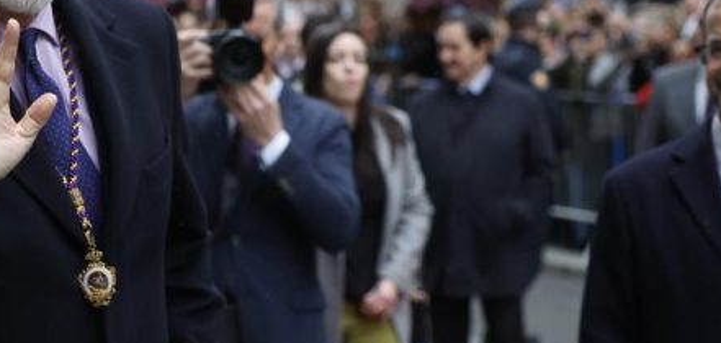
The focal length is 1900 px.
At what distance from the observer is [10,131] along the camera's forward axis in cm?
265

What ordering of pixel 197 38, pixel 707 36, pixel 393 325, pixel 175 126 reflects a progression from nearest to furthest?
1. pixel 175 126
2. pixel 707 36
3. pixel 197 38
4. pixel 393 325

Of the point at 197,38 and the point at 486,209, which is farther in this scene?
the point at 486,209

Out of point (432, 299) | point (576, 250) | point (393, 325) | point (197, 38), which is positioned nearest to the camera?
point (197, 38)

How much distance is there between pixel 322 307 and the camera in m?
6.02

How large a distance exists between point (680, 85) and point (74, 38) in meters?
4.99

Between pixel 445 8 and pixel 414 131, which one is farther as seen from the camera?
pixel 445 8

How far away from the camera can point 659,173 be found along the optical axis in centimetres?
419

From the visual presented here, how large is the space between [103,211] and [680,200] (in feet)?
5.22

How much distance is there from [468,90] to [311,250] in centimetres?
309

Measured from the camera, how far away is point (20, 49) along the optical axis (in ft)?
9.81

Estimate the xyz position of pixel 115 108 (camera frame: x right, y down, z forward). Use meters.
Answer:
(-0.39, -0.10, 3.04)

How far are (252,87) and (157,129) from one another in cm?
237

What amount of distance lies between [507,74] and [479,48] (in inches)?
150

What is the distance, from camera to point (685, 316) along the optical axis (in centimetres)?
408

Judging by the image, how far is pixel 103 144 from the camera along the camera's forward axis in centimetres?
302

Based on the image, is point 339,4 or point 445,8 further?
point 339,4

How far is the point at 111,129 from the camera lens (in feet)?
9.89

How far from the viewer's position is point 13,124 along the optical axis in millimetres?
2664

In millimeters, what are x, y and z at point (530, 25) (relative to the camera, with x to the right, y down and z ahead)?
(1196, -1031, 13452)

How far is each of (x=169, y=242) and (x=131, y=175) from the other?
38 centimetres

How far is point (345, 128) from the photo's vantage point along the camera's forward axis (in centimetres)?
618

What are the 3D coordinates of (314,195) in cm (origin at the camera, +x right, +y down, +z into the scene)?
(-14, 7, 575)
